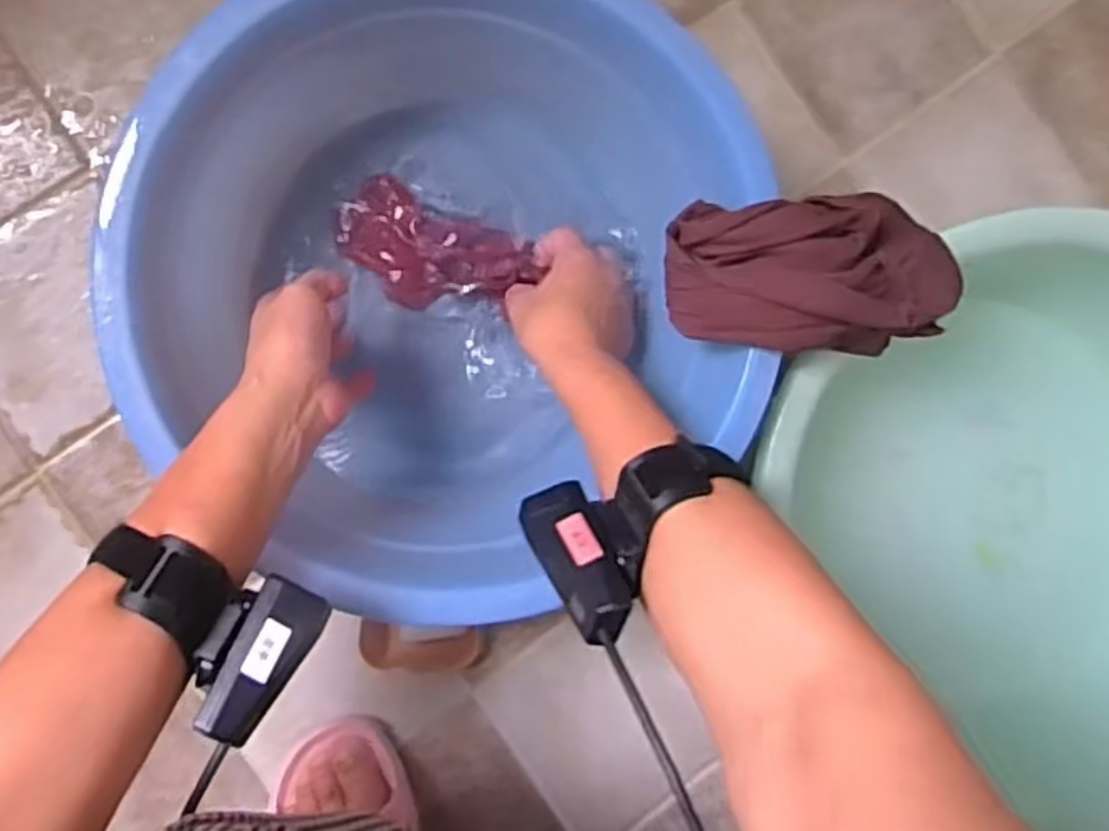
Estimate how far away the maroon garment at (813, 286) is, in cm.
47.0
